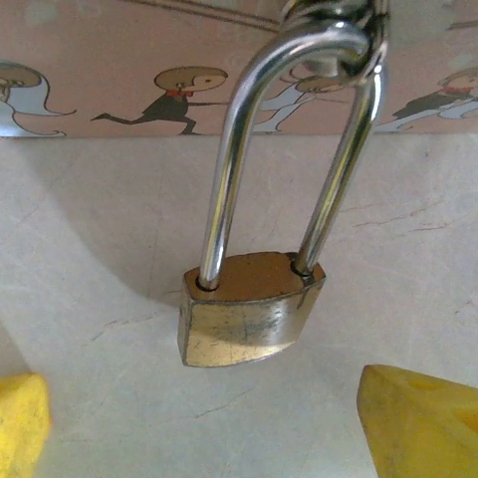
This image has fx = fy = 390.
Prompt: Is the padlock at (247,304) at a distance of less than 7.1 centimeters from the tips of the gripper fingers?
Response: Yes

